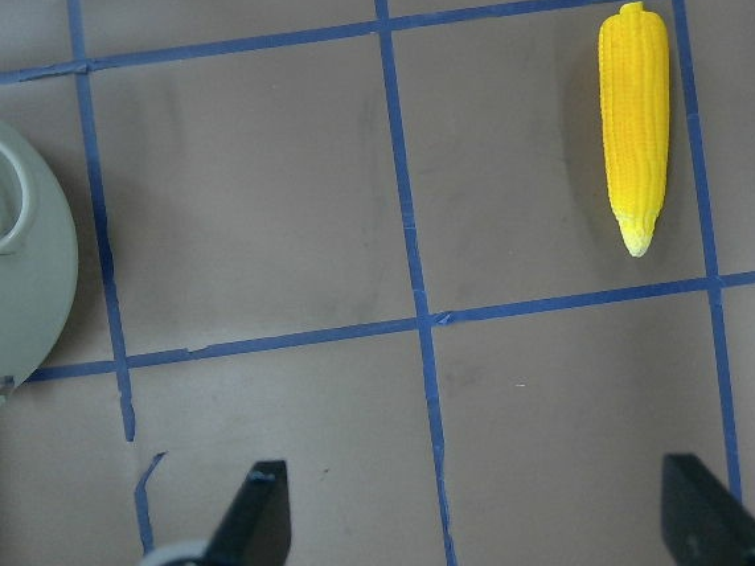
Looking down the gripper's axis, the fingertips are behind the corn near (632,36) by 306 mm.
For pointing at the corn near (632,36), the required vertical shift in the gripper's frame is up.
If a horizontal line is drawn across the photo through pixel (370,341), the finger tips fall below it.
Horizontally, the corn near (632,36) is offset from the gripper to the right.
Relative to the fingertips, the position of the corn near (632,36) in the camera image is higher.
